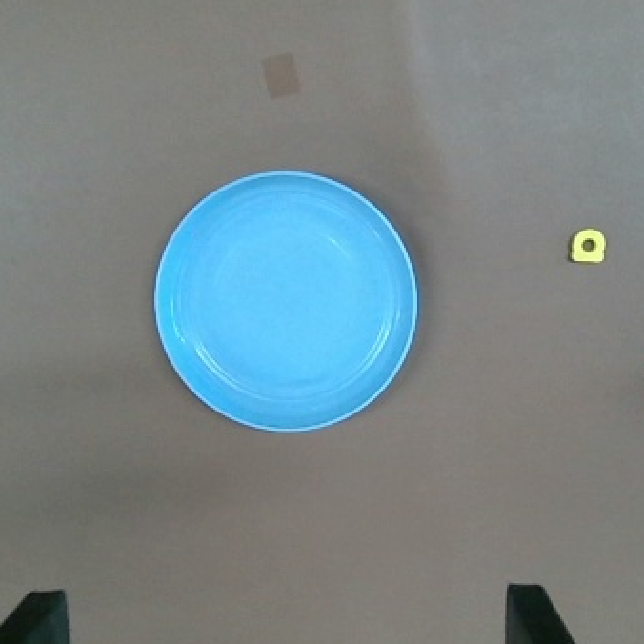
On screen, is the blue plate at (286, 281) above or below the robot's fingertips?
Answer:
Above
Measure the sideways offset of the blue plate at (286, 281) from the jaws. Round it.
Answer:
Left 1 in
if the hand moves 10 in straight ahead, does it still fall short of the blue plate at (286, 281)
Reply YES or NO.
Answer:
YES
